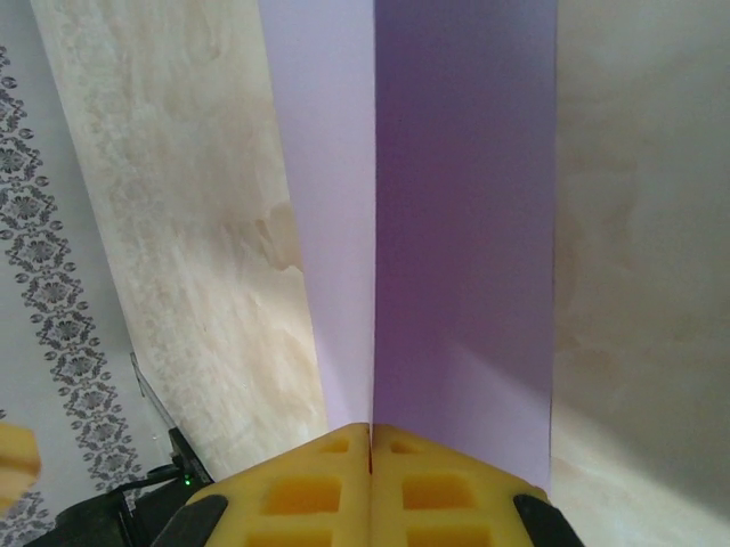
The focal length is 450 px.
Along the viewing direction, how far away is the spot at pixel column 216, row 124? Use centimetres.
19.2 centimetres.
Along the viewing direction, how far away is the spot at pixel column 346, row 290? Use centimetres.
14.3 centimetres.
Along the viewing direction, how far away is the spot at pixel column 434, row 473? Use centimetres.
7.1 centimetres.
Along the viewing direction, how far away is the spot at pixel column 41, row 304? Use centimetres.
60.8 centimetres.
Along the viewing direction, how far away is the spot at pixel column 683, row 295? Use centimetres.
7.0 centimetres.
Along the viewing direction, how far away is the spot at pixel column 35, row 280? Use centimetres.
59.8 centimetres.
